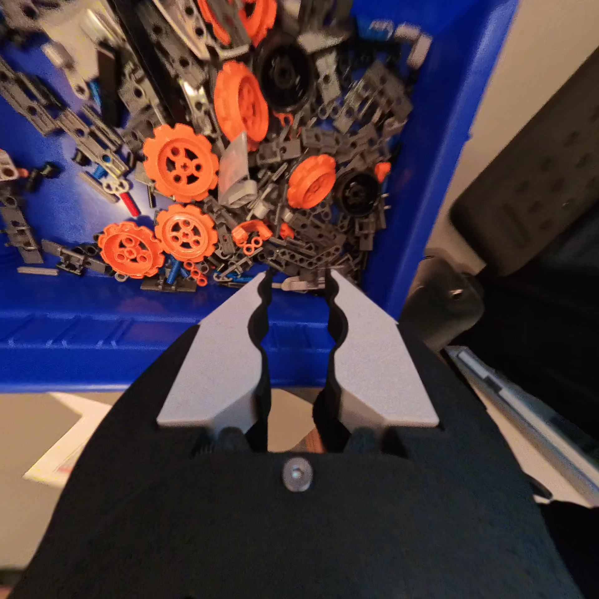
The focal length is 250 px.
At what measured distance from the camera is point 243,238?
0.529 ft

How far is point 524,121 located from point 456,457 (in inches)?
10.45

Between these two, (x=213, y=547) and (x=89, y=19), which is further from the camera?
(x=89, y=19)

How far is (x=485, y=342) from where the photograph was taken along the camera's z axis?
0.264m

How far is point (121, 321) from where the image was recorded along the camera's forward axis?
15.7 cm

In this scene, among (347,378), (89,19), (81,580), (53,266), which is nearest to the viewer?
(81,580)

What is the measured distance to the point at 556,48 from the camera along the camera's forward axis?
0.178 metres

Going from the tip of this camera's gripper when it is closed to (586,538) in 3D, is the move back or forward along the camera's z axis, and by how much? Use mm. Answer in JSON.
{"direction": "forward", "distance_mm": 54}

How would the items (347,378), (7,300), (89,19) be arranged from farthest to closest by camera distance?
(7,300) > (89,19) > (347,378)

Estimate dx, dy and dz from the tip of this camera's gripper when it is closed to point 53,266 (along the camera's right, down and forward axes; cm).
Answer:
(-18.1, -0.8, 3.3)

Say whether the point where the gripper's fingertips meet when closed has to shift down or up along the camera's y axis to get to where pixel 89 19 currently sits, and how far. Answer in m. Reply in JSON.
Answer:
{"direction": "up", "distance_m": 0.125}

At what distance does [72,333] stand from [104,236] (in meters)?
0.066

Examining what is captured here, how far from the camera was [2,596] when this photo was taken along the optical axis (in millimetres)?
701

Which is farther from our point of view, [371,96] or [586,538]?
[586,538]

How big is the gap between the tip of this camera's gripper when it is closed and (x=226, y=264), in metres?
0.071

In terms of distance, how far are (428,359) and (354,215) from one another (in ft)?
0.416

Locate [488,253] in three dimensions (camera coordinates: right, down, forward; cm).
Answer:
(17.2, -4.2, 22.9)

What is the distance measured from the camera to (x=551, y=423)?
1.315 metres

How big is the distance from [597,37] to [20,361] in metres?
0.414

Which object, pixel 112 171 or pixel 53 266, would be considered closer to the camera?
pixel 112 171

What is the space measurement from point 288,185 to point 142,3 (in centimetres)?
10.6

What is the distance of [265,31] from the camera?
13.2cm

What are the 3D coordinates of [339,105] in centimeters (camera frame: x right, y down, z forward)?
(2.7, -13.0, 16.9)

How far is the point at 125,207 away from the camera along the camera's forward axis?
0.576 ft

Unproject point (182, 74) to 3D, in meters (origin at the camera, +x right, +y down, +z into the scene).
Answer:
(-0.061, -0.118, 0.132)

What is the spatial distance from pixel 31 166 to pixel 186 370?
0.612 ft

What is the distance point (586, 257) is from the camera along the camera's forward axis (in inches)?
8.20
